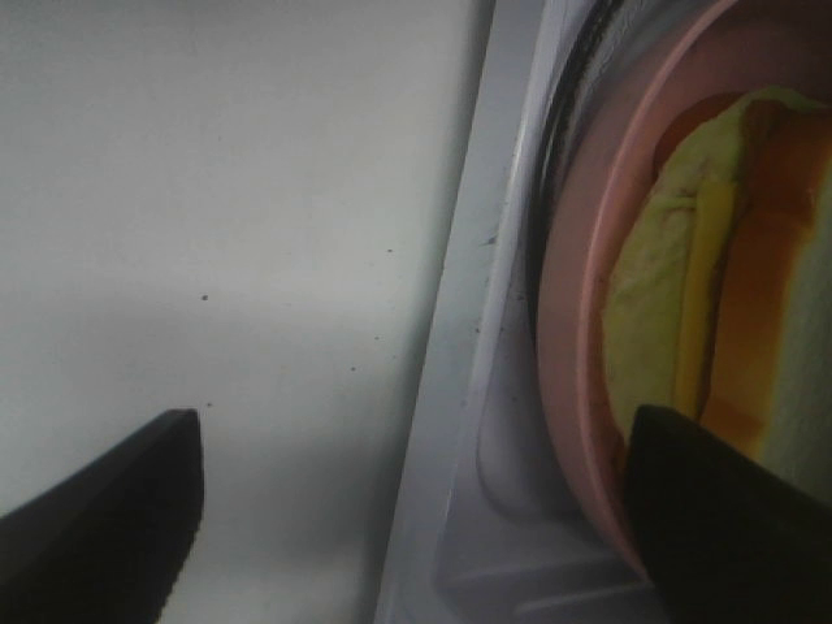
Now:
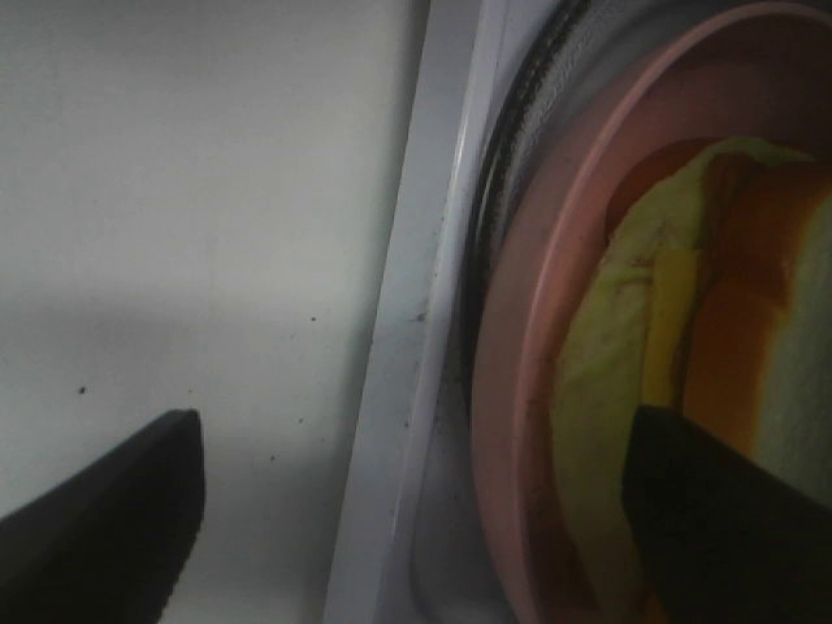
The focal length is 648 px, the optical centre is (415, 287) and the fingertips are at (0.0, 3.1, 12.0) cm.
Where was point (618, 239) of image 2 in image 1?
[666, 172]
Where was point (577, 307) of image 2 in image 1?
[629, 233]
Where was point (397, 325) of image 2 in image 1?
[467, 253]
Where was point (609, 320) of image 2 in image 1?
[656, 242]
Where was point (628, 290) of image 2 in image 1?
[673, 217]
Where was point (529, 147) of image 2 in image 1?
[590, 95]
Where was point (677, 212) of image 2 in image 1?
[718, 150]
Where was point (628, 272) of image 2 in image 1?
[674, 201]
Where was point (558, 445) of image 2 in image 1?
[608, 348]
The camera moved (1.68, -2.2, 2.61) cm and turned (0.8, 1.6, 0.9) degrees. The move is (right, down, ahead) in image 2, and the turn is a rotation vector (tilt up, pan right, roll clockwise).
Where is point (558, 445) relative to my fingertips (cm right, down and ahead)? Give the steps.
In image 1: (608, 348)
Lens distortion: small
Corrected for the turn = (608, 348) rotated by (-0.8, -1.6, -0.9) degrees = (590, 354)
Disparity in y = 354 - 445 = -91 px
Pixels from centre = 354 - 287 = 67 px
Depth = (focal length * move down - pixels from centre * move ahead) / disparity = (648 * (-2.2) - 67 * 2.61) / (-91) = (-1425.6 - 174.87) / (-91) = -1600.47 / (-91) = 17.6 cm
Right of the camera = (x - centre x) * depth / focal length = (558 - 415) * 17.6 / 648 = 3.9 cm
Down from the camera = (y - centre y) * depth / focal length = (445 - 287) * 17.6 / 648 = 4.3 cm
From the fingertips = (right, down, depth) - fingertips = (3.9, 4.3, 17.6) - (0.0, 3.1, 12.0) = (3.9, 1.2, 5.6) cm
Between the fingers? no
